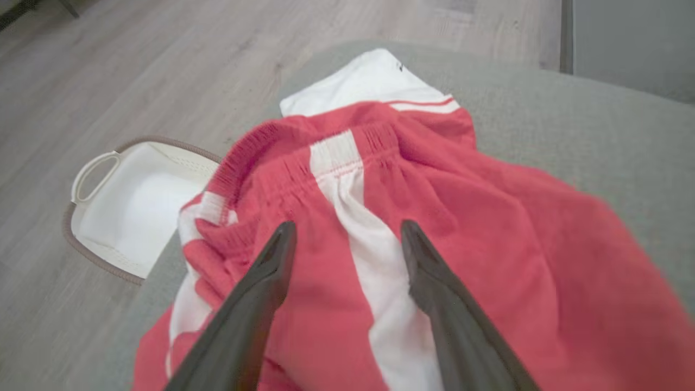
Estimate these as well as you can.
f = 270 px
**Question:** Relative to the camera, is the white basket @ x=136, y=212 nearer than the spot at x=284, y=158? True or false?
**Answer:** false

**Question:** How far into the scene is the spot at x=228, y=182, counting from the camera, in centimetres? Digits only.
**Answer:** 15.6

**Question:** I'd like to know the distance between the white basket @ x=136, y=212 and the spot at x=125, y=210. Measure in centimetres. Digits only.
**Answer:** 2.4

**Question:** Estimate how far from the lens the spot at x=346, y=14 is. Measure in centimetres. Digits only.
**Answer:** 93.4

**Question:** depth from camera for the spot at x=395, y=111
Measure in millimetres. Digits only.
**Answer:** 155

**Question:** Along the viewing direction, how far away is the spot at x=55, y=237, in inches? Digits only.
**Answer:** 24.9

